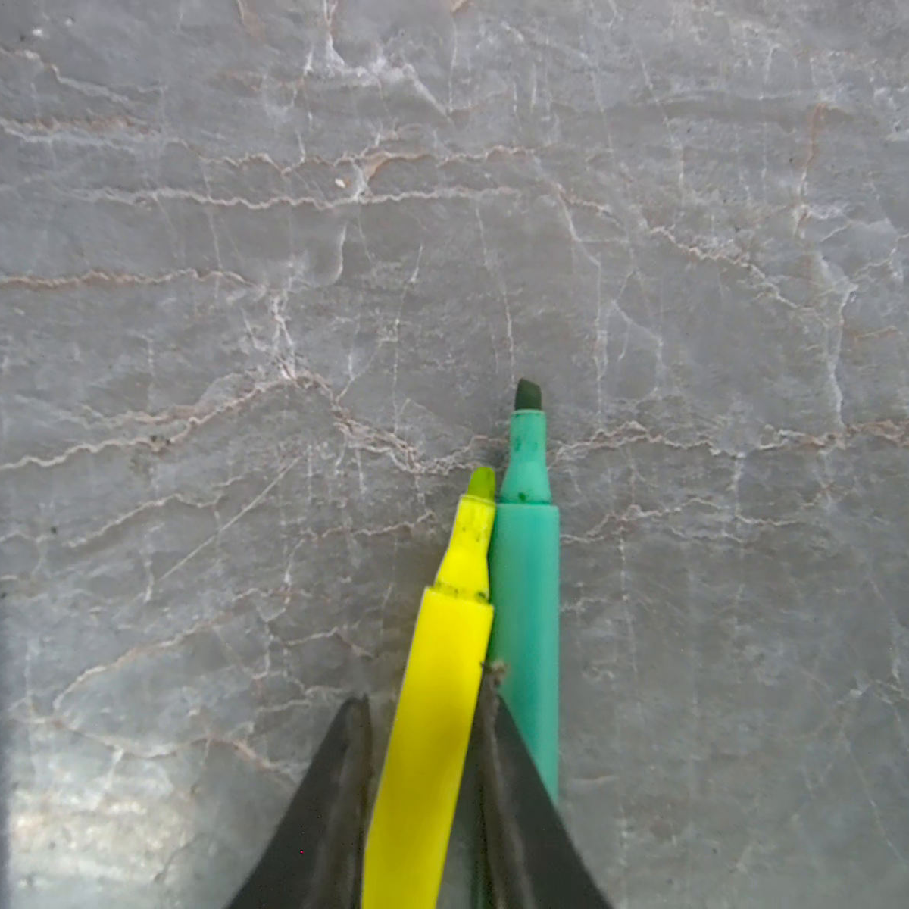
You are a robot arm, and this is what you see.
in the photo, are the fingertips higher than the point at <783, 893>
yes
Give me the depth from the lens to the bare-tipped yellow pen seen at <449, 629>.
4.0 in
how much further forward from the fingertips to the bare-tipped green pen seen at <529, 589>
0.7 in
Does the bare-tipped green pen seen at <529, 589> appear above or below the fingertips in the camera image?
above
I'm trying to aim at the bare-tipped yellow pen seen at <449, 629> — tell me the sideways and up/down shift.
0.3 in to the right, 0.4 in up
